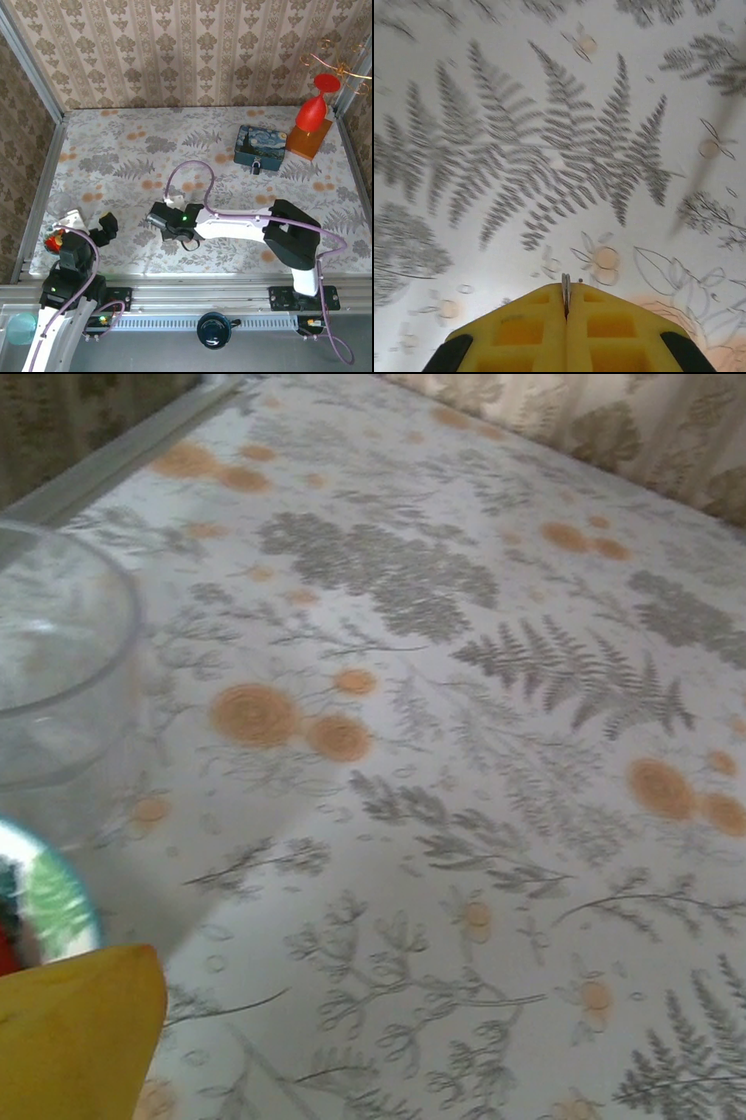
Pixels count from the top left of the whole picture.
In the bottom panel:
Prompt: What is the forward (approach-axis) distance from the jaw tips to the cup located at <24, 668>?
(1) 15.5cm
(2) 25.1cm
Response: 1

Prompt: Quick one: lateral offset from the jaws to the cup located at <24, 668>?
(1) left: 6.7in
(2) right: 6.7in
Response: 1

